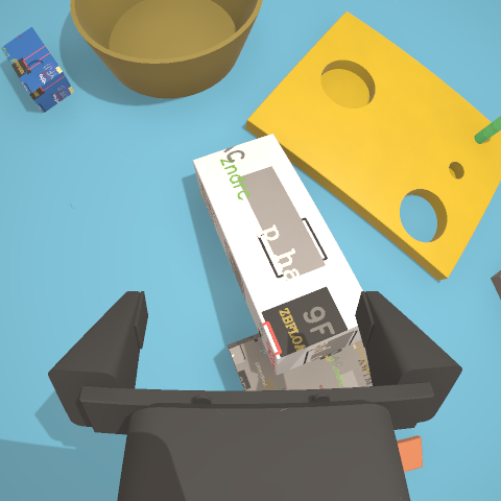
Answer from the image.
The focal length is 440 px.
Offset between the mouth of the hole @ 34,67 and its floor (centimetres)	0.3
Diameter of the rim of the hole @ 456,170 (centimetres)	1.6
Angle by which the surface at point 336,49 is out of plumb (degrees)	90
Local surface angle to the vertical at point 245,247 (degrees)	69
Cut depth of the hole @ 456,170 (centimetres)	1.6
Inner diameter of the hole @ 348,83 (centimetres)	4.9
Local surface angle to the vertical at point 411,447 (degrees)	89
